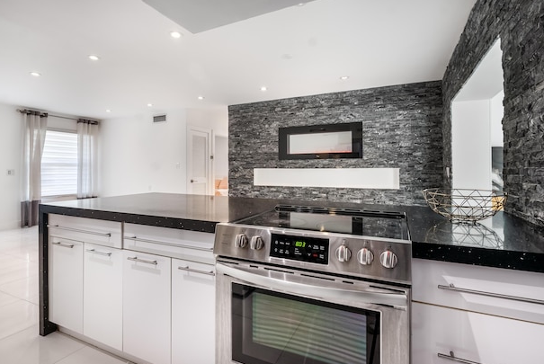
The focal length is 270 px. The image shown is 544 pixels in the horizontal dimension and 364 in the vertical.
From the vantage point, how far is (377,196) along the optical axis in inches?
169

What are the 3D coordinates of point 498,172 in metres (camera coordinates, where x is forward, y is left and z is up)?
(3.68, -3.10, 0.14)

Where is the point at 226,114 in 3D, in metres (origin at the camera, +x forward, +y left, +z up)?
(6.65, 1.10, 1.63)

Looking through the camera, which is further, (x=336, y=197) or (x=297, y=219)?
(x=336, y=197)

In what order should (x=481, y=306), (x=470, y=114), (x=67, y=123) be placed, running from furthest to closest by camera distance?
(x=67, y=123), (x=470, y=114), (x=481, y=306)

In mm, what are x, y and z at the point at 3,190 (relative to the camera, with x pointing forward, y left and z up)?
(5502, 5278, -158)

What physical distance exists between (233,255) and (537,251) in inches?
39.2

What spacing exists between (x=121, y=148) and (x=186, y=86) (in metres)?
3.51

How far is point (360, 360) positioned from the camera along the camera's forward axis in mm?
939

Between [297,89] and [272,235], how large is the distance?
3.72 meters

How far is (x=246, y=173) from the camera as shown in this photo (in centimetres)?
536

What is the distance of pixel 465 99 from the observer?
2941 mm

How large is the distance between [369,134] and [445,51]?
1563mm

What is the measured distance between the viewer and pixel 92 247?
5.60 ft

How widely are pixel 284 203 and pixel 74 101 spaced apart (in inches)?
209

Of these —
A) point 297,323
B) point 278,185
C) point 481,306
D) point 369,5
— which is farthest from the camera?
point 278,185

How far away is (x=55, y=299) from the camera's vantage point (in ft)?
6.19

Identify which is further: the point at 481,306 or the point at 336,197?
the point at 336,197

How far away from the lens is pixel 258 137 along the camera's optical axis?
17.1 ft

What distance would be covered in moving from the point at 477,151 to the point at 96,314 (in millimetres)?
3705

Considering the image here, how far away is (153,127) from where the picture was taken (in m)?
6.31

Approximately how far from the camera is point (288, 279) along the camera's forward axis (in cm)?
102

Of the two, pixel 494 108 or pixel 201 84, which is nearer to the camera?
pixel 494 108
